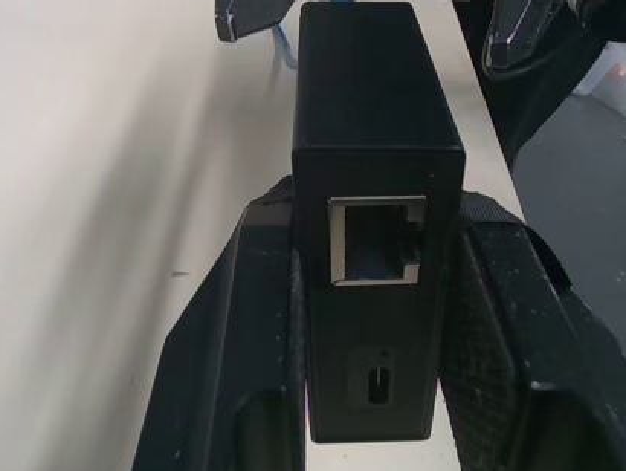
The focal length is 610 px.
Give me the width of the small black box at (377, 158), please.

20 millimetres.

